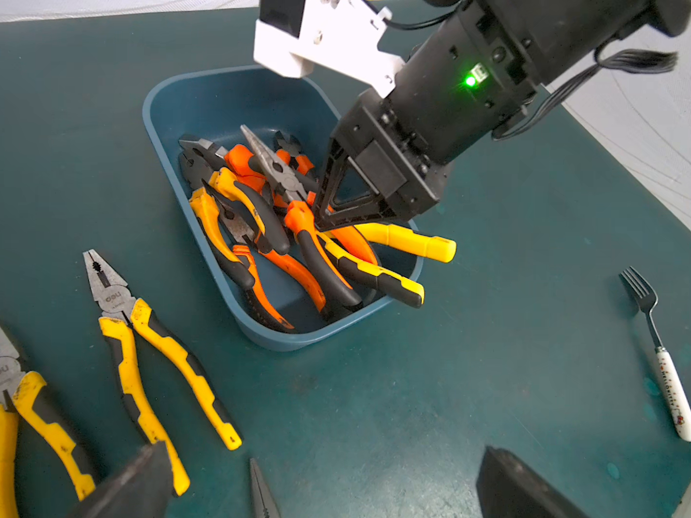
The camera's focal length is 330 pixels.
The yellow-handled pliers at pixel (125, 311) lies roughly 20.4 centimeters from the fingertips.
